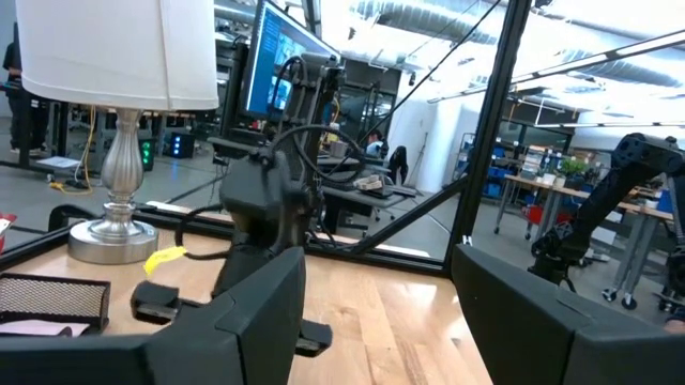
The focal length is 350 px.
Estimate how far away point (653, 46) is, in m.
2.923
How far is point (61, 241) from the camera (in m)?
0.548
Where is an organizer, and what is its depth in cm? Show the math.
Location: (46, 298)
Endpoints: (52, 321), (56, 277)
Size in pixels = √((56 − 52)² + (321 − 277)²) = 44 px
Physical size ≈ 4.8 cm
Distance from the camera = focal length × physical size / size in pixels = 350 × 4.8 / 44 = 38.2 cm
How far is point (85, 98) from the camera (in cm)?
42.4
